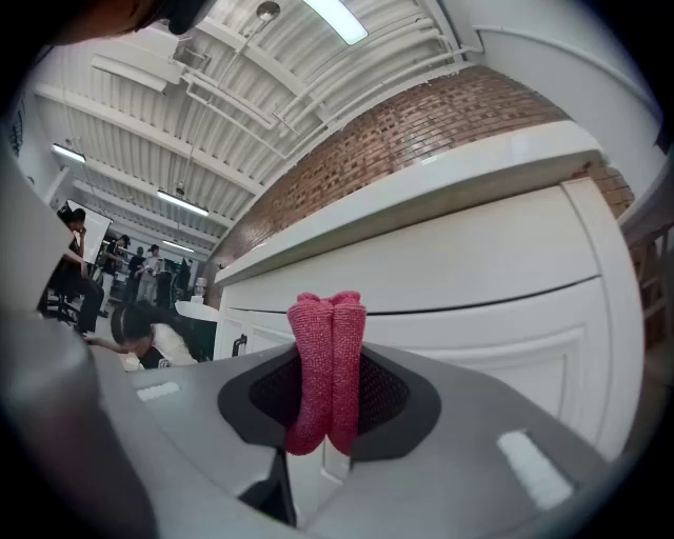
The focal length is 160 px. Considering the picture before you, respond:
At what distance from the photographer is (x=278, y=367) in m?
0.067

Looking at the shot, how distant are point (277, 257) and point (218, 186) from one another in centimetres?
327.0

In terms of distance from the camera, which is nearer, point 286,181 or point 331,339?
point 331,339

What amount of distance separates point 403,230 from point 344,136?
159.3cm

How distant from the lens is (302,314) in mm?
85

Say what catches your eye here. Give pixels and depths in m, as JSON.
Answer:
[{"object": "cabinet", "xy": [473, 283], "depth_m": 0.113}, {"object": "cloth", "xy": [329, 368], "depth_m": 0.079}]

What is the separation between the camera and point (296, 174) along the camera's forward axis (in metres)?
1.689

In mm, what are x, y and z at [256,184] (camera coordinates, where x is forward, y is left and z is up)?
(2369, 1354, 1382)

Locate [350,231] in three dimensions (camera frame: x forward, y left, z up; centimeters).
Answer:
(19.5, -1.7, 4.4)

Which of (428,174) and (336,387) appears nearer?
(336,387)

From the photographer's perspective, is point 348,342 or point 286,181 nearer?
point 348,342

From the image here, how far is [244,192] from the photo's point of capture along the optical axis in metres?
2.537

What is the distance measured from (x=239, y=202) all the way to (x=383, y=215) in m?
3.487

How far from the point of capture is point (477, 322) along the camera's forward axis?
0.102 meters

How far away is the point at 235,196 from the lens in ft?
8.574

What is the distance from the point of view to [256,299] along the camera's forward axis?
0.372 meters

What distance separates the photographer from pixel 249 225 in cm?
235.7

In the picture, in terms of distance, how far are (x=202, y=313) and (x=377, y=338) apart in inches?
110.73
